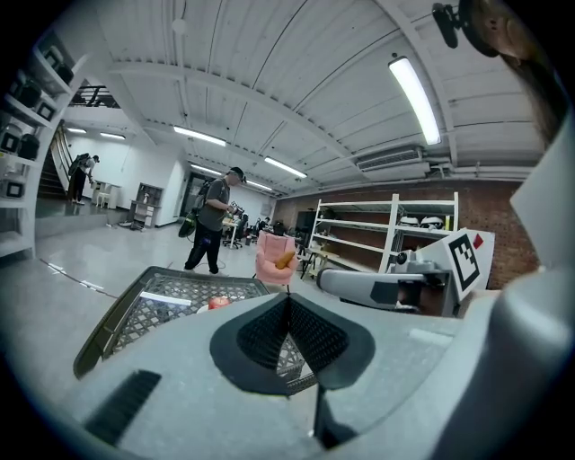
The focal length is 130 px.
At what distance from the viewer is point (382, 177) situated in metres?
2.686

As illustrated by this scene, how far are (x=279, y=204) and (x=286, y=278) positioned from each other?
177.52 inches

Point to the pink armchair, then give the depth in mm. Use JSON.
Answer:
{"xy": [275, 255], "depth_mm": 2315}

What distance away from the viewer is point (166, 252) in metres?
2.191

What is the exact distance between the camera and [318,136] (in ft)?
7.183

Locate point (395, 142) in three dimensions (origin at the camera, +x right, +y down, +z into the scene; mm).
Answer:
(1914, -1516, 1802)

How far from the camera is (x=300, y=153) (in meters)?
3.236

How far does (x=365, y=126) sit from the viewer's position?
5.929ft

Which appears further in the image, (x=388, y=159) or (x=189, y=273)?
(x=388, y=159)

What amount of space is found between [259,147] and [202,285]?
3.747 m

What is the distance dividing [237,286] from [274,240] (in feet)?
5.667

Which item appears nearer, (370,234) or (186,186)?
(370,234)

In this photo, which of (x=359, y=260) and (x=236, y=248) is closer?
(x=359, y=260)

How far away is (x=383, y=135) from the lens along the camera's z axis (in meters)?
1.831

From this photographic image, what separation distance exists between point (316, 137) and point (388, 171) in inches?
64.47

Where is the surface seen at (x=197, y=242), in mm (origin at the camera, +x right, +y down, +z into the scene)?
(-1241, 203, 1645)

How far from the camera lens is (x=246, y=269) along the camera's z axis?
107.07 inches

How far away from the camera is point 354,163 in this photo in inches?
108.45
